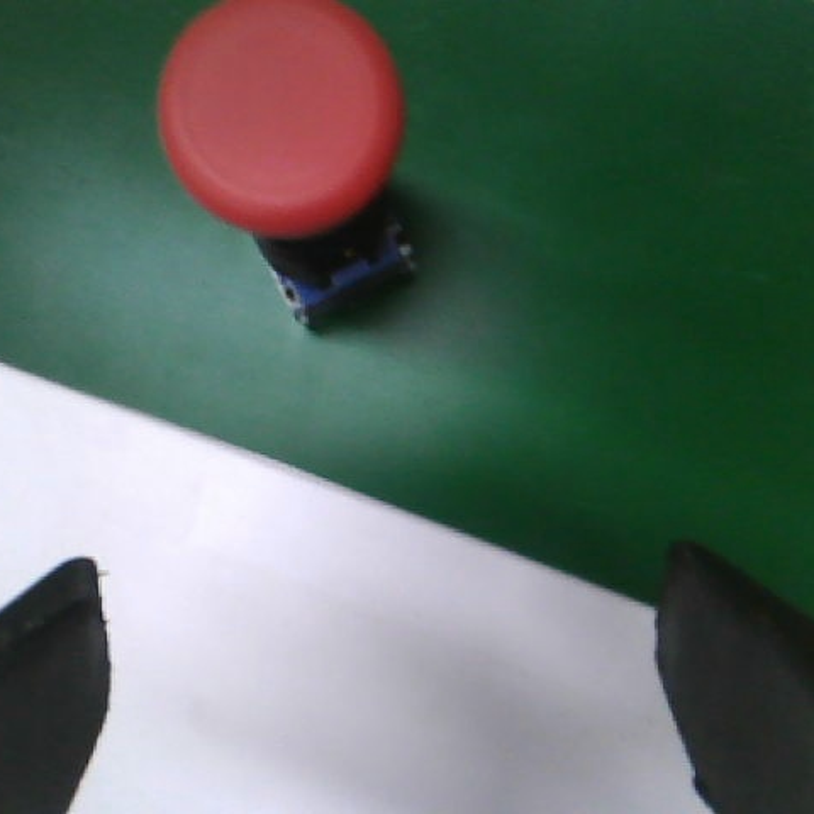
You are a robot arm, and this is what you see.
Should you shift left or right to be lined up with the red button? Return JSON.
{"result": "left"}

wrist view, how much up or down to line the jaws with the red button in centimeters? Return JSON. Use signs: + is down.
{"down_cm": -6.9}

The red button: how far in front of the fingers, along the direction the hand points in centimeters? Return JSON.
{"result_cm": 3.8}

